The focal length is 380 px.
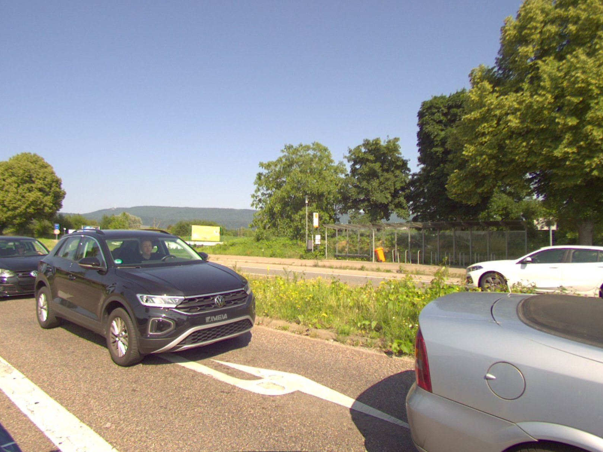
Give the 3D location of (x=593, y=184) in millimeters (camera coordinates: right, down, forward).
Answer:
(14473, -2001, 19722)

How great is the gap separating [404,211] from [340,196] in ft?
18.2

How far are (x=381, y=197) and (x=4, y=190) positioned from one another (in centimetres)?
6635

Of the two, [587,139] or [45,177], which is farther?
[45,177]

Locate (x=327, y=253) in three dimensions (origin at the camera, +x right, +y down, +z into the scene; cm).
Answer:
(191, 198, 2818)

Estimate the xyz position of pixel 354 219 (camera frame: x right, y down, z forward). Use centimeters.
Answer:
(460, -54, 3311)

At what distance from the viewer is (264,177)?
38.2m

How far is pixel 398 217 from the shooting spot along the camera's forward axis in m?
32.3

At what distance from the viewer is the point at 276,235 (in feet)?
113

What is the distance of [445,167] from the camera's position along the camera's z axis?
2891 centimetres

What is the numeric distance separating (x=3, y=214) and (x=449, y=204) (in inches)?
2744

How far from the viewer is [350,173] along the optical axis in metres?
35.2

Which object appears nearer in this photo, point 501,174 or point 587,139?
point 587,139

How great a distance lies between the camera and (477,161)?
1956cm

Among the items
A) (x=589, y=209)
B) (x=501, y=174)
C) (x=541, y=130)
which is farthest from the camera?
(x=501, y=174)

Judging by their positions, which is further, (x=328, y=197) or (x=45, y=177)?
(x=45, y=177)

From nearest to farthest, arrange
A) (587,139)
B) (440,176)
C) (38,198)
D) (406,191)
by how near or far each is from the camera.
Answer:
1. (587,139)
2. (440,176)
3. (406,191)
4. (38,198)

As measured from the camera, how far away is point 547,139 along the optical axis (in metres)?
17.0

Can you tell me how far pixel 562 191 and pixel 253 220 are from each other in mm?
24331

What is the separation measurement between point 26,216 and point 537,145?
75755mm

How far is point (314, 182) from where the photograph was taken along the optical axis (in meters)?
33.2

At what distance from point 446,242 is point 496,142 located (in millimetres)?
11279

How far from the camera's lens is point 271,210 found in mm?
35033
